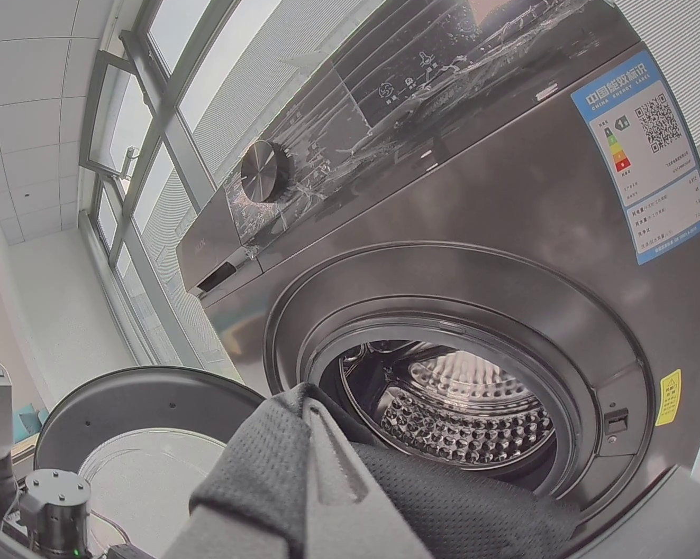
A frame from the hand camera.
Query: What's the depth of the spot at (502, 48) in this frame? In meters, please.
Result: Roughly 0.118 meters
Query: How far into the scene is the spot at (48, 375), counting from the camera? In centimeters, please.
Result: Roughly 194.4 centimeters
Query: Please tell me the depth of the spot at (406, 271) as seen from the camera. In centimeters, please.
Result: Roughly 22.5 centimeters
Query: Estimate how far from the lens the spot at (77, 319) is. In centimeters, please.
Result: Roughly 238.3 centimeters
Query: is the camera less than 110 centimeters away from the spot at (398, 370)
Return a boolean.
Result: True
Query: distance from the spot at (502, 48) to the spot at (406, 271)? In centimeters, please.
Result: Roughly 16.7 centimeters
